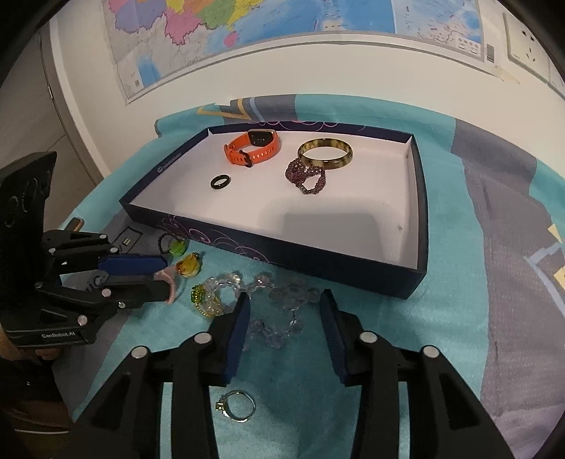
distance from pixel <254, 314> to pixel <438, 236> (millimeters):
149
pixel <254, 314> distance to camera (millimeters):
129
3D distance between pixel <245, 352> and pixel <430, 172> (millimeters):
244
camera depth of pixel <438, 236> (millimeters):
139
